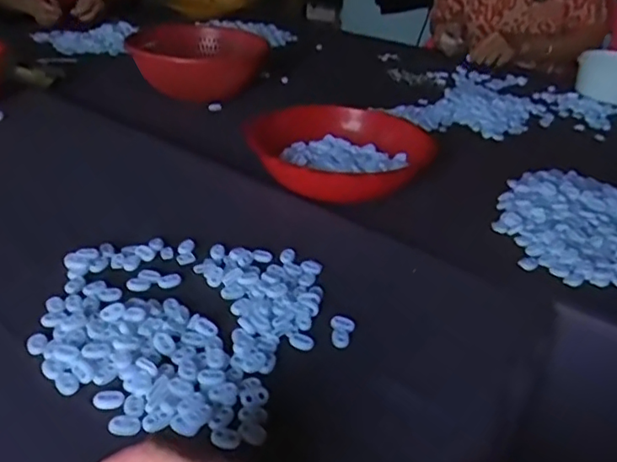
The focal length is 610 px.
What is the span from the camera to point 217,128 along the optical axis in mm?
1007

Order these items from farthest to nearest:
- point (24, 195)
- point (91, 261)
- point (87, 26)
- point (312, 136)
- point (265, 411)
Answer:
point (87, 26)
point (312, 136)
point (24, 195)
point (91, 261)
point (265, 411)

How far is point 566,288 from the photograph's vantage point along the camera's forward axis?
2.183 ft

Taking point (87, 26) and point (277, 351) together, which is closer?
point (277, 351)

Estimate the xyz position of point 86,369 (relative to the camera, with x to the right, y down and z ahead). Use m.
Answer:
(-0.179, 0.112, 0.492)

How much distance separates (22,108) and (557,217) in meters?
0.826

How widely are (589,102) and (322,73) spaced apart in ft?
2.345

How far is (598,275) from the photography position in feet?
2.220

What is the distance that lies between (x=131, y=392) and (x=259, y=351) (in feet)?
0.361

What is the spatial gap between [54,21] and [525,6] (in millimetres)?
1128

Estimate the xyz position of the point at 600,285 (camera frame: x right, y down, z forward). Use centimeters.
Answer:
(32.1, 6.0, 67.1)

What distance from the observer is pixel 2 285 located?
58.7cm

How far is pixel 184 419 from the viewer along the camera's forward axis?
45.4 centimetres

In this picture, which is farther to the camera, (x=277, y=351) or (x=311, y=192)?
(x=311, y=192)

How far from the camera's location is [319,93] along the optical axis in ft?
5.425

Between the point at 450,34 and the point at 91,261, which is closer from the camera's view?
the point at 91,261

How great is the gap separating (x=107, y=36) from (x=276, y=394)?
1.157 m

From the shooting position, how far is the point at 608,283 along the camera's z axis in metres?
0.668

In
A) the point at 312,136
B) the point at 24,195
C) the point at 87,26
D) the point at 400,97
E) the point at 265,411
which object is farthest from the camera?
the point at 87,26

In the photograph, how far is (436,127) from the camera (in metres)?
1.077

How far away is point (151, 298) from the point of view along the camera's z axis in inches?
22.70

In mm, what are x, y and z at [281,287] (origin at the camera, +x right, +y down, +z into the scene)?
(-26, 56, 598)

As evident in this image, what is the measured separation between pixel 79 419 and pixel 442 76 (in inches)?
42.43
